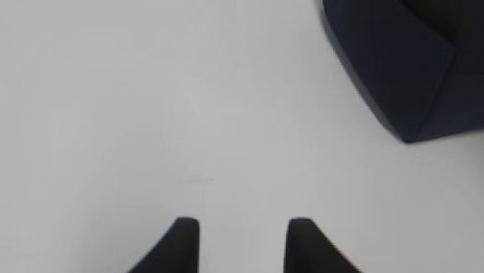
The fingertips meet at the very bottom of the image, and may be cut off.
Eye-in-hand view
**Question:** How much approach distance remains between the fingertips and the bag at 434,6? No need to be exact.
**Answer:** About 29 cm.

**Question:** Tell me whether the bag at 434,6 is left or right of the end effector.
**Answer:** Right.

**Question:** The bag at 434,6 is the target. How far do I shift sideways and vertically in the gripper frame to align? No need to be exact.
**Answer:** Right 15 cm; up 4 cm.

